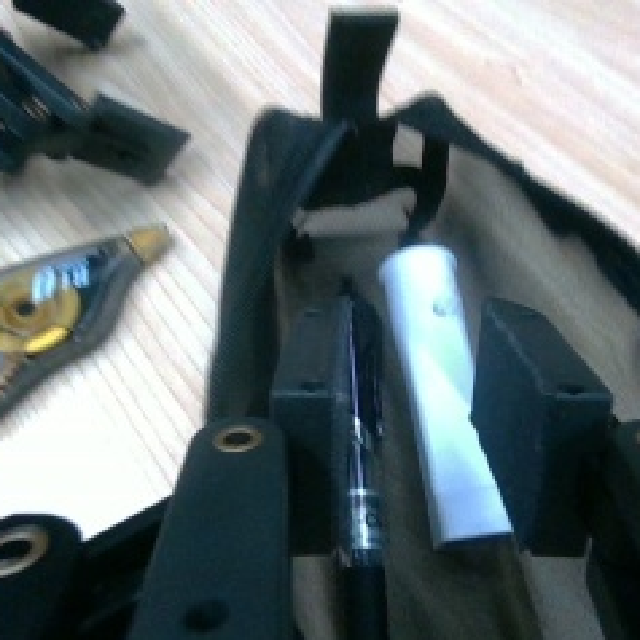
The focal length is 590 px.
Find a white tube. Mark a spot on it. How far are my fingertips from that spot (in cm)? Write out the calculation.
Where the fingertips would meet: pixel (402, 356), depth: about 11.2 cm
White tube: pixel (439, 391), depth: about 16.5 cm
Ahead = object depth - fingertip depth = 16.5 - 11.2 = 5.3 cm
Right of the fingertips: about 1.5 cm
Down from the fingertips: about 1.3 cm
Straight-line distance = sqrt(ahead^2 + right^2 + down^2) = sqrt(5.3^2 + 1.5^2 + 1.3^2) = 5.7 cm
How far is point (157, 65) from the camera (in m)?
0.270
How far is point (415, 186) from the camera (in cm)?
19.8
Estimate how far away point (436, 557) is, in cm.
16.1
